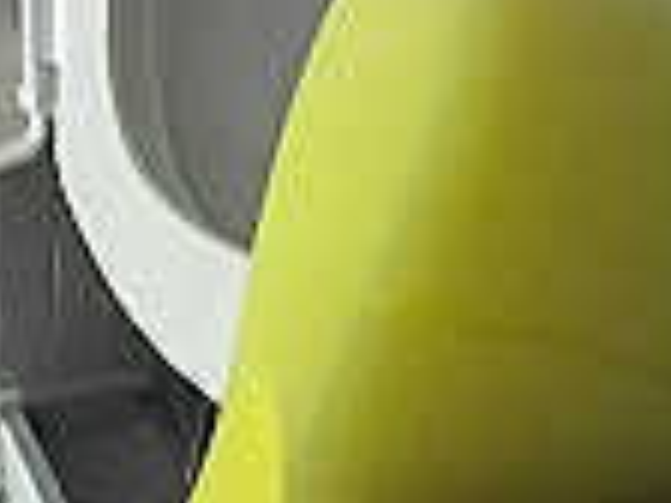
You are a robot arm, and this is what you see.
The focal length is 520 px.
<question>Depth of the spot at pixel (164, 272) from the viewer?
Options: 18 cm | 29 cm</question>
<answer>29 cm</answer>
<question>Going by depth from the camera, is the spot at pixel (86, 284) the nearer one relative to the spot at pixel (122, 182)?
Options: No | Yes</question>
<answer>No</answer>
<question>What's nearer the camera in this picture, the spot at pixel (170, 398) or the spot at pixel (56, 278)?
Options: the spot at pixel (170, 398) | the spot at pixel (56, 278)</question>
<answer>the spot at pixel (56, 278)</answer>
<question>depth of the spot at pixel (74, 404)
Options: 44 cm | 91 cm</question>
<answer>91 cm</answer>
